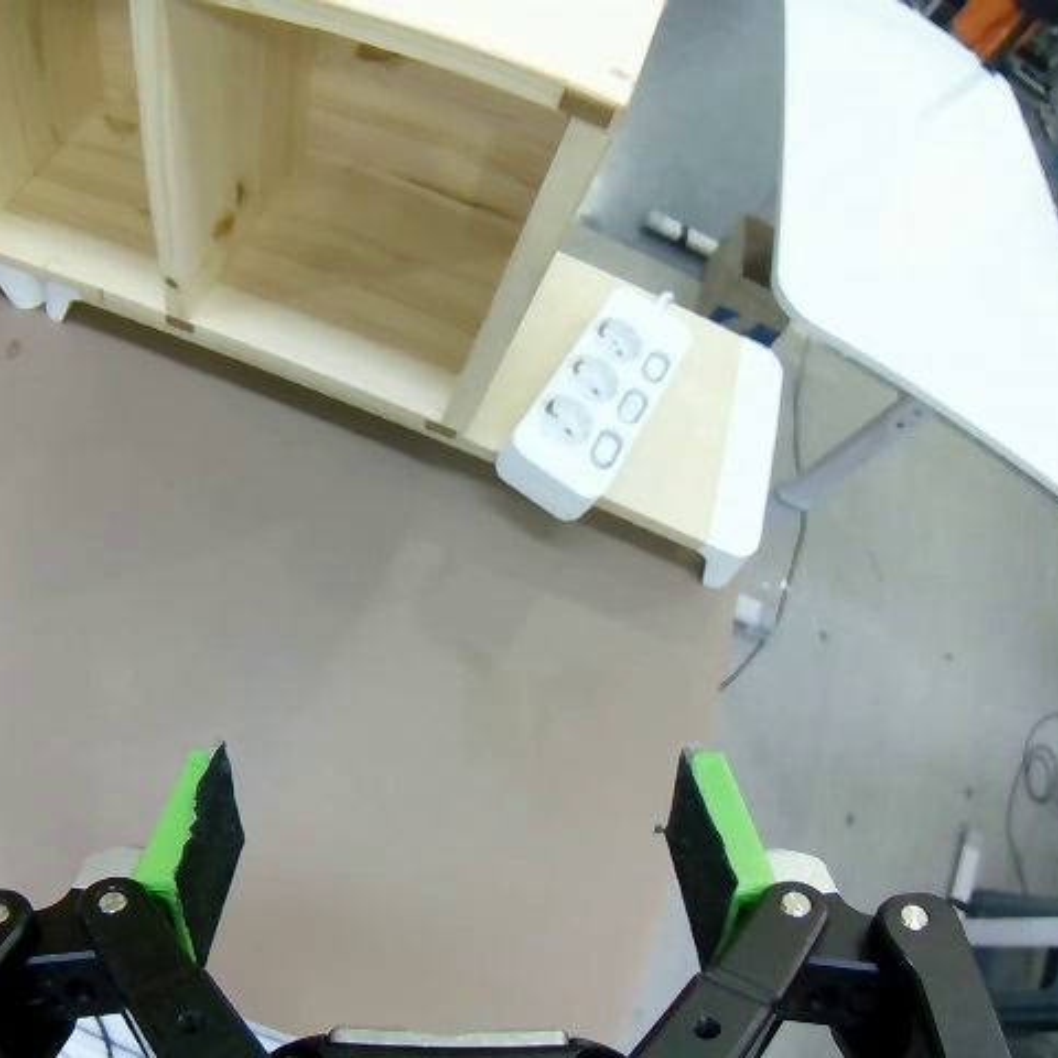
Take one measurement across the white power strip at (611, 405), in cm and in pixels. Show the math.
Real size ≈ 6.9 cm
Opposite edges: (557, 369), (643, 426)
Apparent size = √((643 − 557)² + (426 − 369)²) = 103 px
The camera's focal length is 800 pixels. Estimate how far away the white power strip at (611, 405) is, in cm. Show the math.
Distance from the camera = focal length × real size ÷ apparent size = 800 × 6.9 ÷ 103 = 53.6 cm
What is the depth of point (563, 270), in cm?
60.0
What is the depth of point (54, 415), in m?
0.538
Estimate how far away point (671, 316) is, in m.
0.553
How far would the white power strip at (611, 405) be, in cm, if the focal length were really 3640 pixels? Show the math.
Distance from the camera = focal length × real size ÷ apparent size = 3640 × 6.9 ÷ 103 = 243.8 cm
